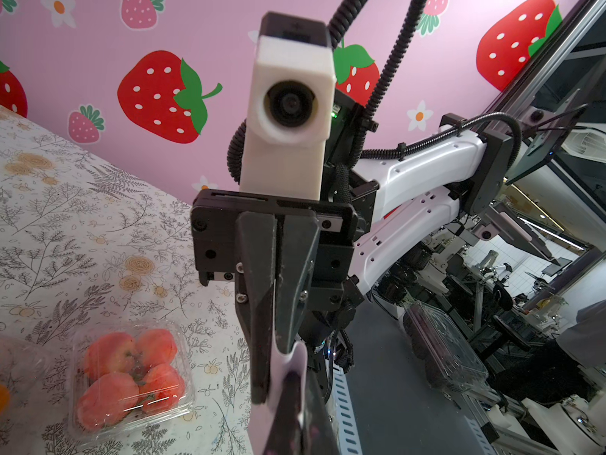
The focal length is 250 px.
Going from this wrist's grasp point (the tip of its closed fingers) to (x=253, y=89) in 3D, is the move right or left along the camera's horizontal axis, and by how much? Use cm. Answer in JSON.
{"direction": "left", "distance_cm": 1.9}

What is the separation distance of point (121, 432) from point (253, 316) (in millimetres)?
232

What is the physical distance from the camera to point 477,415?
54.3 centimetres

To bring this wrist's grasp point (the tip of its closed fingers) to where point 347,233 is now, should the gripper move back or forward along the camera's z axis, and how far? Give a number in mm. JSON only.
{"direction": "forward", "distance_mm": 76}

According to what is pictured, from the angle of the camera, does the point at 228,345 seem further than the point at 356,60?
No

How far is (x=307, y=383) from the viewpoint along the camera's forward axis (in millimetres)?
83

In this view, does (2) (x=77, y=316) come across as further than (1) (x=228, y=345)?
No

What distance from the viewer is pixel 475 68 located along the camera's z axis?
1.784 ft

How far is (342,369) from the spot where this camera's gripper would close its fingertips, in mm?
386

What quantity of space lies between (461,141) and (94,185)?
610mm

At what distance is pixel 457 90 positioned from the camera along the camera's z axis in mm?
559

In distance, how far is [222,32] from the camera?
51.7 cm

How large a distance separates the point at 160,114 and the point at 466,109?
68.1 cm

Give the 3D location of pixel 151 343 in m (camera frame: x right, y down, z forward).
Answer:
(-0.158, 0.114, 0.263)

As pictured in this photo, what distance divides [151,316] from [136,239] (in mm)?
150

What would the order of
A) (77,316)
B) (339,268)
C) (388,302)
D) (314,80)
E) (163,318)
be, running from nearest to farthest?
(314,80) < (339,268) < (77,316) < (163,318) < (388,302)

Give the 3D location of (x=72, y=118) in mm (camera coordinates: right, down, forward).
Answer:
(-509, -225, 569)

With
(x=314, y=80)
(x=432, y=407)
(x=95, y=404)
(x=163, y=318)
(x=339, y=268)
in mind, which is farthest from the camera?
(x=432, y=407)

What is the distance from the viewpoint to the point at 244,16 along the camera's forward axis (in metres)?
0.508

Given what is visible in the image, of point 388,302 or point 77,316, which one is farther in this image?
point 388,302

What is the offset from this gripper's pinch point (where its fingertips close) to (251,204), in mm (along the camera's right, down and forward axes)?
(-30, -65, 53)

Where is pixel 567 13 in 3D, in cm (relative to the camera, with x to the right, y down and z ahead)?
(52.1, -39.3, 51.2)

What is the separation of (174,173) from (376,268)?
51.7 cm

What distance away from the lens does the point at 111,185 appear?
19.79 inches

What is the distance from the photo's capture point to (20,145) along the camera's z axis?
45.5 cm

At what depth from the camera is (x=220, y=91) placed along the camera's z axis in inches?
21.88

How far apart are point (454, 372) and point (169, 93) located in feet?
2.641
